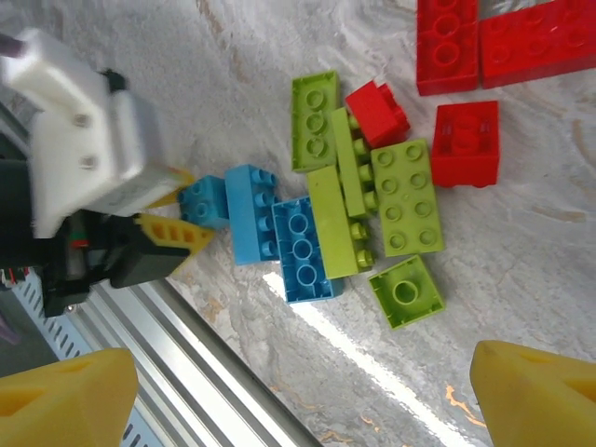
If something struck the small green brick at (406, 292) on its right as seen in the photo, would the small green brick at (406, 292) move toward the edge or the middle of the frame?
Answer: The middle
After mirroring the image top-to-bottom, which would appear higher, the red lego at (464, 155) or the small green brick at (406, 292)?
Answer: The small green brick
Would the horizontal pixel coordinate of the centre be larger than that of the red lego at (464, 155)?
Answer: No
